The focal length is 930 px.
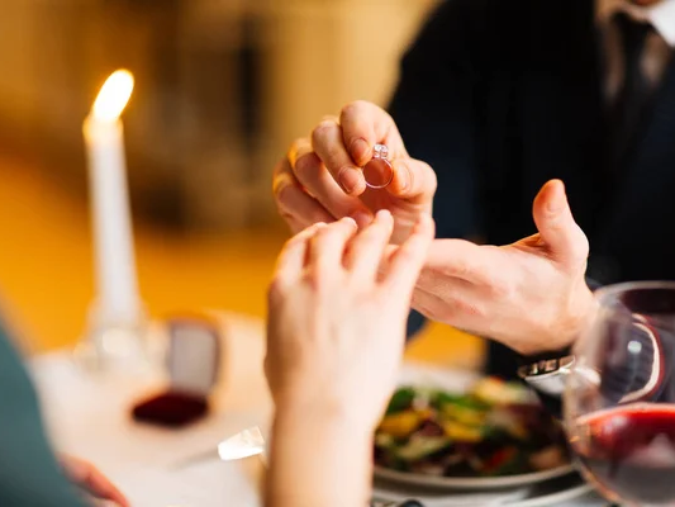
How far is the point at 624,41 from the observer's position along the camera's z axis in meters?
1.15

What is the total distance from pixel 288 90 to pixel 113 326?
2262mm

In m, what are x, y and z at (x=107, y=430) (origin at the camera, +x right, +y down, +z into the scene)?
(-0.25, 0.19, 1.02)

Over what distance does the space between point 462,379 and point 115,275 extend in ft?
1.51

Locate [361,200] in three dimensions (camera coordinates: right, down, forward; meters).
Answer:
(0.02, -0.05, 0.81)

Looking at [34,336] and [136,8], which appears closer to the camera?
[34,336]

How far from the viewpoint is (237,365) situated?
1176 millimetres

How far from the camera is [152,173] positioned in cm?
366

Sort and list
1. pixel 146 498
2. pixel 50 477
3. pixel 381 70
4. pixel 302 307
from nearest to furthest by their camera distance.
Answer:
pixel 50 477, pixel 302 307, pixel 146 498, pixel 381 70

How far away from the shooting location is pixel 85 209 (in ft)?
12.9

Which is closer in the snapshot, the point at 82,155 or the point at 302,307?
the point at 302,307

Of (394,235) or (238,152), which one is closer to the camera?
(394,235)

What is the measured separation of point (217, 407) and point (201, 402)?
26mm

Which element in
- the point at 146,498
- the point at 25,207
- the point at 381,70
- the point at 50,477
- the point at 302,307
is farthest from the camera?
the point at 25,207

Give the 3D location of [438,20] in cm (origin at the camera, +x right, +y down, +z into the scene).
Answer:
(14, -32, 129)

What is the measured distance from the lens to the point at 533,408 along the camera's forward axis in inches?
35.2

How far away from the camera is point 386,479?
795mm

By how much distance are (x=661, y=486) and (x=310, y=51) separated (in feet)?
9.56

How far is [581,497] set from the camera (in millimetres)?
742

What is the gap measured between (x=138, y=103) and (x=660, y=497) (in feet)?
10.8

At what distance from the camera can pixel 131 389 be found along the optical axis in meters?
1.13

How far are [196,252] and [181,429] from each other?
2.37m

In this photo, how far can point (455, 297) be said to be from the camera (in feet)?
2.38
